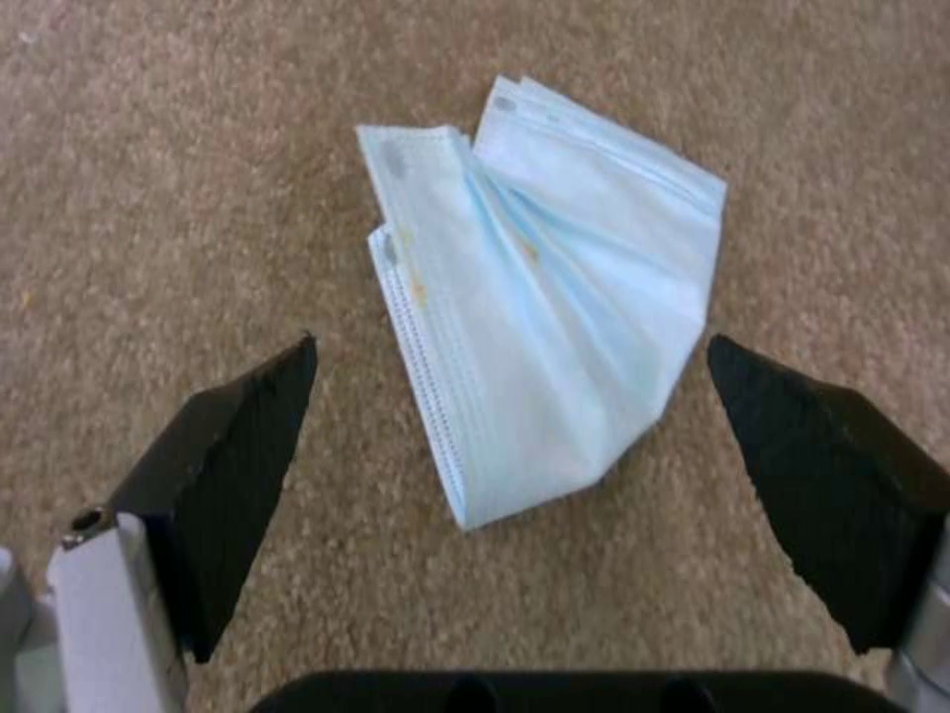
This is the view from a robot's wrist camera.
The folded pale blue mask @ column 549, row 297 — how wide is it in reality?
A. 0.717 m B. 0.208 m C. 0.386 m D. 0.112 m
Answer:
D
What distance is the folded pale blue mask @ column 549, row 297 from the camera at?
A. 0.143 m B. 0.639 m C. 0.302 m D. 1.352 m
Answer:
A
